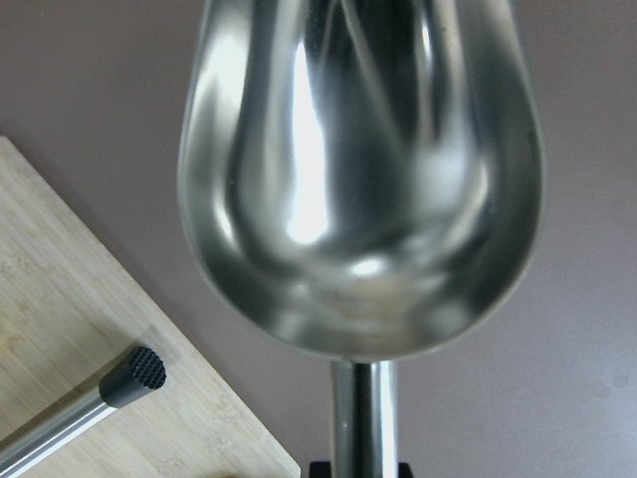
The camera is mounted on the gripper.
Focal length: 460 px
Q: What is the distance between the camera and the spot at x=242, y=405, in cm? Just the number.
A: 33.5
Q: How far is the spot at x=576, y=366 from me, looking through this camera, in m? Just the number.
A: 0.331
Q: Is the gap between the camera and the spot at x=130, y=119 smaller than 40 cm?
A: Yes
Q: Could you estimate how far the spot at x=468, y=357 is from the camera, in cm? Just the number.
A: 33.1
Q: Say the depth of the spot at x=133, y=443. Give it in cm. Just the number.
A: 33.9
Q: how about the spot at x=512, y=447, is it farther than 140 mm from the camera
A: Yes
